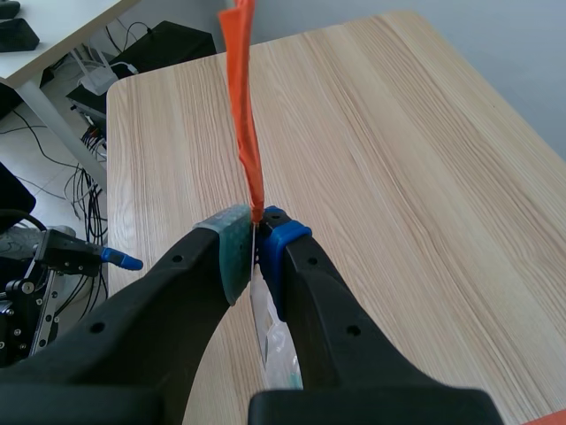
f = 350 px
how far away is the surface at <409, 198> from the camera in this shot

The estimated depth of the surface at <409, 198> from the camera is 443 millimetres.

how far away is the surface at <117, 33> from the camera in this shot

The estimated depth of the surface at <117, 33> from the camera is 1404 millimetres.

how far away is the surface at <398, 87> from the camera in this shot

The estimated depth of the surface at <398, 87> from the camera is 554 millimetres.

